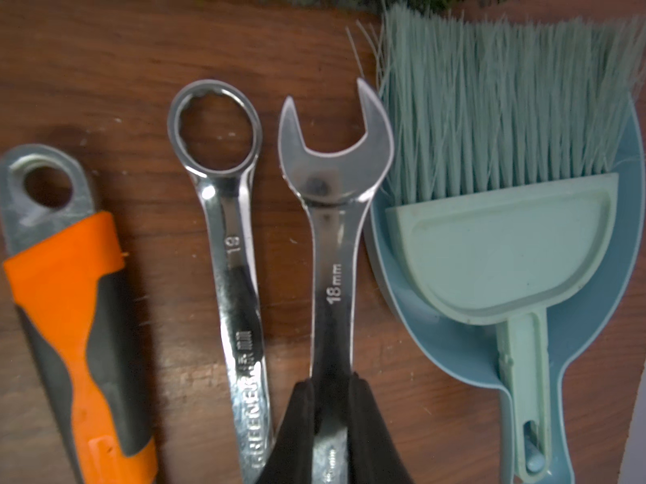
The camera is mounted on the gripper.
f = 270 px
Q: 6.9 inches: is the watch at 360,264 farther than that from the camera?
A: Not in this picture
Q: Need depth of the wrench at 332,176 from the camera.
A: 3.3 inches
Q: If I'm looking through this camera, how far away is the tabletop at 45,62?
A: 3.3 inches
